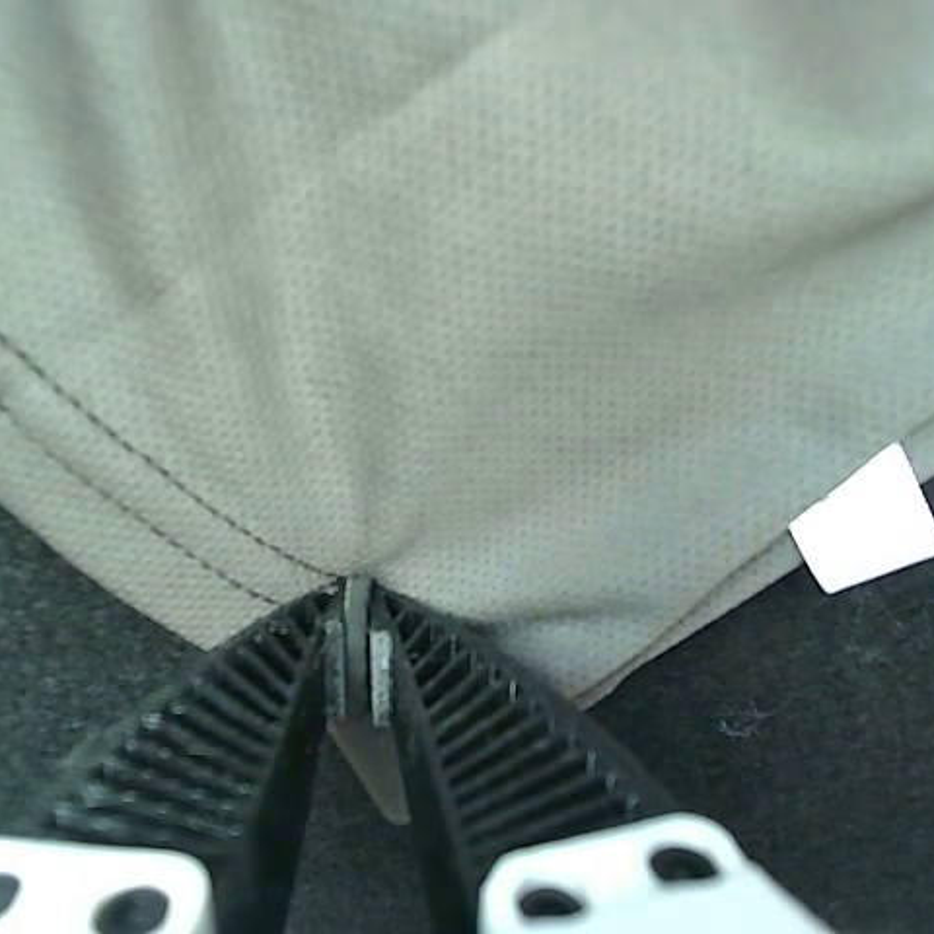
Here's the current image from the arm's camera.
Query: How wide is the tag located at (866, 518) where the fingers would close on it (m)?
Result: Around 0.02 metres across.
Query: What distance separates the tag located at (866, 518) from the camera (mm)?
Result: Maybe 145 millimetres.
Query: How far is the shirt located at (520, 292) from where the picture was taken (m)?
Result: Roughly 0.13 metres.
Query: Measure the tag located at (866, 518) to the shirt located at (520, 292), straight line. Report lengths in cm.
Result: The distance is about 7 centimetres.
